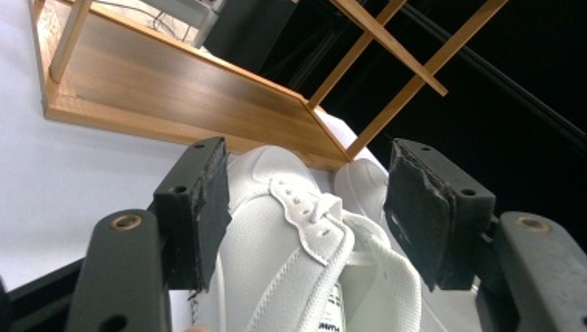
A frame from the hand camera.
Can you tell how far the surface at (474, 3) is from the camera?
52 in.
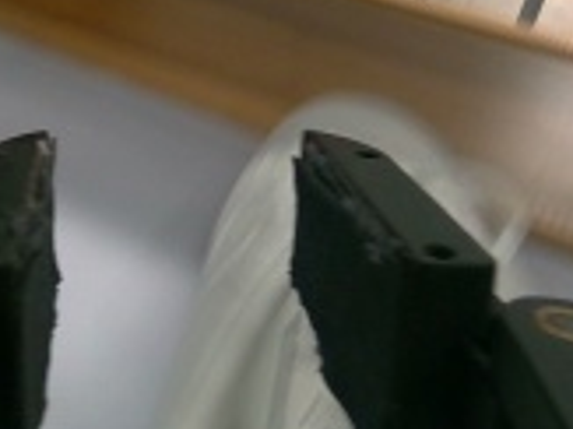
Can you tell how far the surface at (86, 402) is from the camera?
10 in.
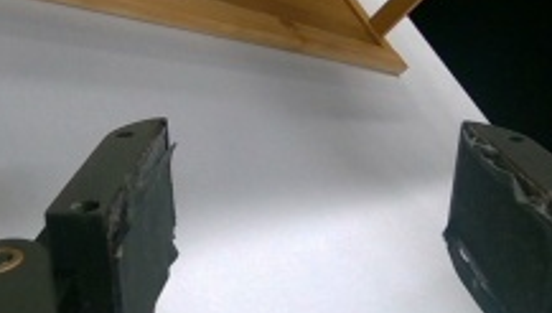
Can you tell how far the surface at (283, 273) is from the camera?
9 in.
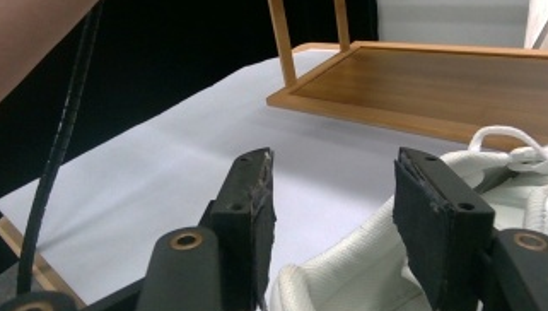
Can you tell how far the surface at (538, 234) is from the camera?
3 in.
